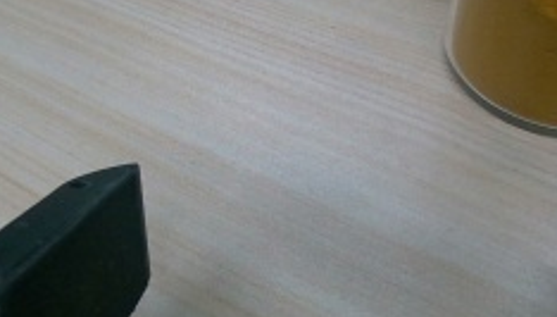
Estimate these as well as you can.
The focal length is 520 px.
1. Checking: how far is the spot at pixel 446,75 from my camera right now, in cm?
Its depth is about 17.9 cm.
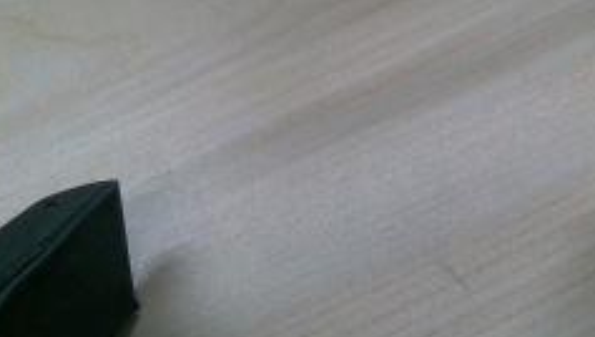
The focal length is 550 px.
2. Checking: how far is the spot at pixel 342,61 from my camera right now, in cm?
Its depth is about 13.5 cm.
